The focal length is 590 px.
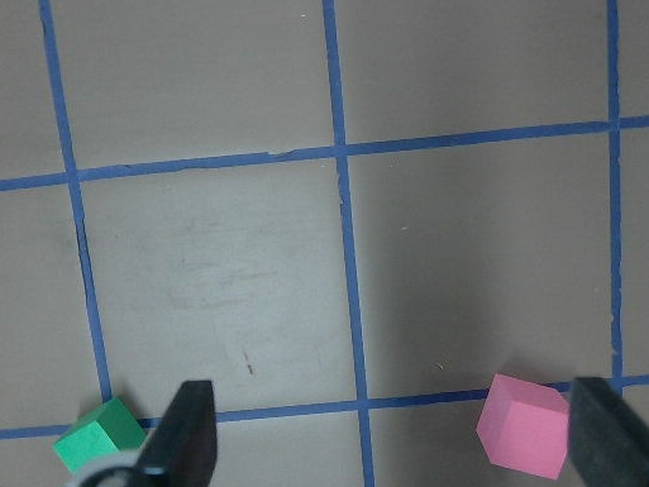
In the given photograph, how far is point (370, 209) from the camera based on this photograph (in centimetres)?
52.4

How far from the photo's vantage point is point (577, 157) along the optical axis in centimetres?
50.8

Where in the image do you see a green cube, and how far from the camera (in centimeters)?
[98,437], 52.0 centimeters

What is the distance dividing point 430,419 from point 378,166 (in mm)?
243

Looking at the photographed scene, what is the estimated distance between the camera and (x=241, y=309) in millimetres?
545

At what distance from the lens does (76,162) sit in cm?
52.7

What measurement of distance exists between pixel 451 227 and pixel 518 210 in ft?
0.200

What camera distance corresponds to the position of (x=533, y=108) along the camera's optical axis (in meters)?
0.503

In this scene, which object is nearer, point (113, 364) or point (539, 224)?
point (539, 224)

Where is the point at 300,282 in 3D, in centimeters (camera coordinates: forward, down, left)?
(53.9, 3.6, 2.2)

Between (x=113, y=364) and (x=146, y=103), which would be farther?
(x=113, y=364)

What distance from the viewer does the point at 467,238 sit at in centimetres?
52.5

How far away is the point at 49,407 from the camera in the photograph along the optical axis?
0.569m

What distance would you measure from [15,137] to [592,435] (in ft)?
1.747

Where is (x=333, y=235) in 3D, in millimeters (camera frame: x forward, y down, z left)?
(530, -7, -8)

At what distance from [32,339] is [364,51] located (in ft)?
1.310

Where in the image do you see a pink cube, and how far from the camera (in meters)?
(525, 425), 0.485 meters

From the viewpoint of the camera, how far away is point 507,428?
1.594ft
